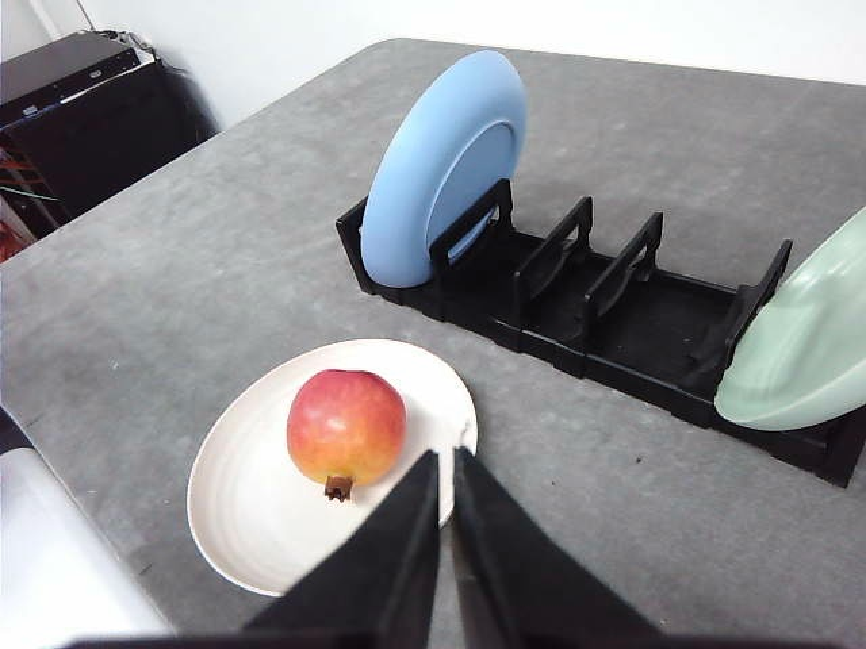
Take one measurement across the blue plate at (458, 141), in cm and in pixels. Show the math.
Actual size ≈ 18.2 cm
Opposite edges: (364, 263), (516, 73)
Apparent size = √((516 − 364)² + (263 − 73)²) = 243 px
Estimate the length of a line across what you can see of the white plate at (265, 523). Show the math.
Actual size ≈ 20.0 cm
Opposite edges: (188, 519), (470, 397)
Apparent size = √((470 − 188)² + (519 − 397)²) = 307 px
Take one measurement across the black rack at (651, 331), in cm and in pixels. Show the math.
Actual size ≈ 12.2 cm
Opposite edges: (582, 376), (645, 222)
Apparent size = √((645 − 582)² + (376 − 222)²) = 166 px
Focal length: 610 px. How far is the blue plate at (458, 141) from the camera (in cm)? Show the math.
Depth = focal length × actual size ÷ apparent size = 610 × 18.2 ÷ 243 = 45.7 cm
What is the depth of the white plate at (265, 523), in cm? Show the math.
Depth = focal length × actual size ÷ apparent size = 610 × 20.0 ÷ 307 = 39.7 cm
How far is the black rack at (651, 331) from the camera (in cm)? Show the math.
Depth = focal length × actual size ÷ apparent size = 610 × 12.2 ÷ 166 = 44.8 cm
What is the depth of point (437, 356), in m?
0.494
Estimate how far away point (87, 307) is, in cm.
64.6
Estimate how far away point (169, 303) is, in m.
0.623
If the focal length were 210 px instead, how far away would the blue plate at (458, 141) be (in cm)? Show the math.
Depth = focal length × actual size ÷ apparent size = 210 × 18.2 ÷ 243 = 15.7 cm
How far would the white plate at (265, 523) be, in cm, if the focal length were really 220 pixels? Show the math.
Depth = focal length × actual size ÷ apparent size = 220 × 20.0 ÷ 307 = 14.3 cm
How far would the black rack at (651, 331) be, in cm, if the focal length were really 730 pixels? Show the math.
Depth = focal length × actual size ÷ apparent size = 730 × 12.2 ÷ 166 = 53.7 cm
